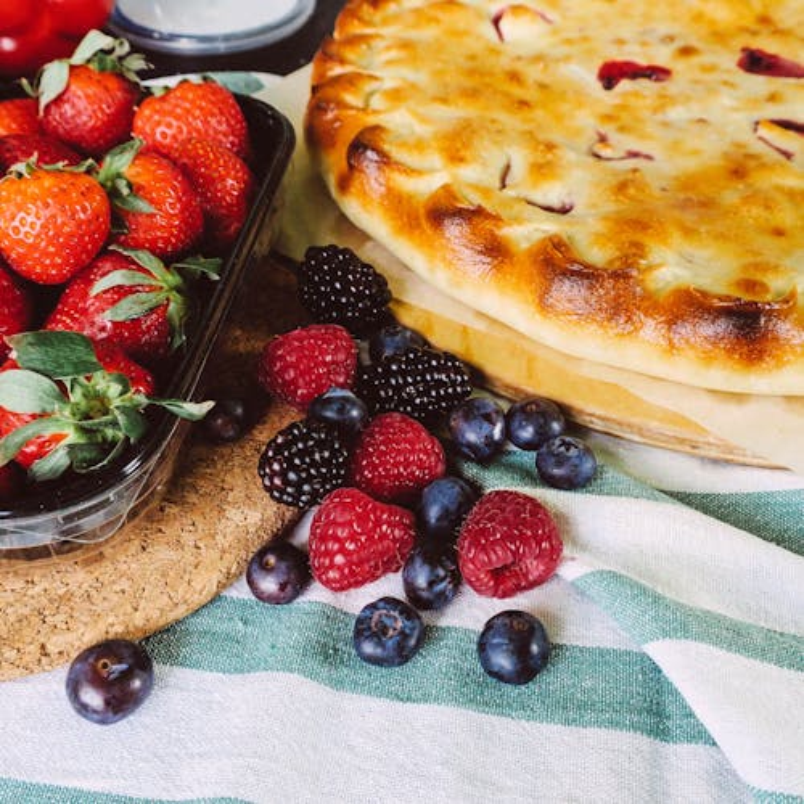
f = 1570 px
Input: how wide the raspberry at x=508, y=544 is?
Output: 0.021 metres
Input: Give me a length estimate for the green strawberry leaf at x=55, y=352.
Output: 0.018 metres
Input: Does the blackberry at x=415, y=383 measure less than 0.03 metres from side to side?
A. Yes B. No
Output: A.
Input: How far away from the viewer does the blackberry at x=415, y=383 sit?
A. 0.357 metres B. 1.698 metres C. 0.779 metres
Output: A.
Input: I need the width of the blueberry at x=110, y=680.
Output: 0.018 metres
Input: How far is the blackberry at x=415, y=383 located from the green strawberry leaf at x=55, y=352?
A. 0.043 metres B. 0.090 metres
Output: B.
